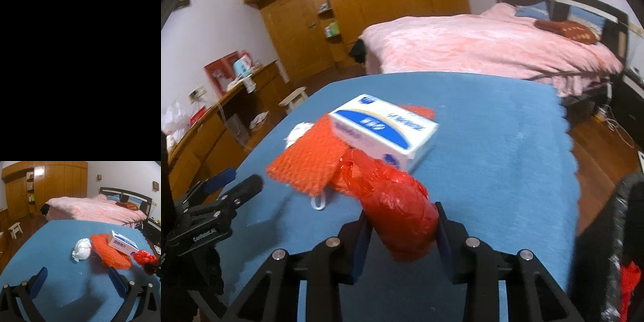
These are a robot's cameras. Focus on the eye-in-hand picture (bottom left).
approx. length of the white crumpled paper ball near column 82, row 249 ... 6.5cm.
the pink bed near column 96, row 210 vs the box near column 122, row 242 nearer ... The box.
depth at the small stool near column 15, row 229 ... 118.6cm.
